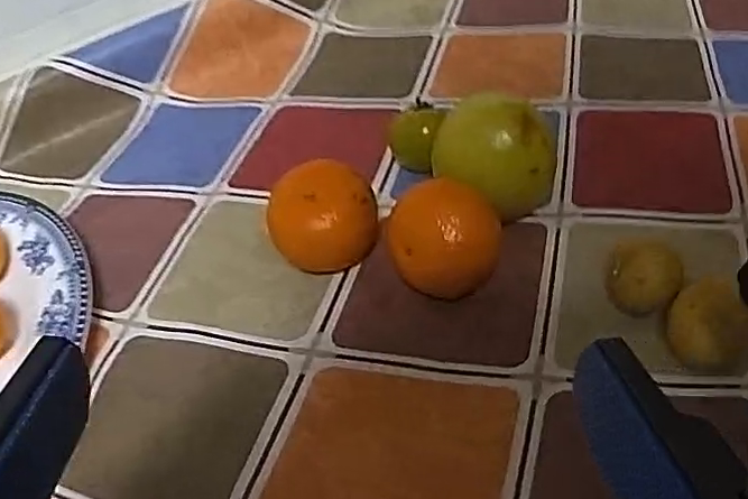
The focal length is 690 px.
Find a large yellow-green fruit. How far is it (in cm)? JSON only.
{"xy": [496, 142], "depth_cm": 23.7}
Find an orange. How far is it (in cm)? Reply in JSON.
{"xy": [322, 219], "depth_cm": 24.1}
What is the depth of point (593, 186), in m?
0.266
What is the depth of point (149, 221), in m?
0.301
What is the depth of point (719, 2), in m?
0.367
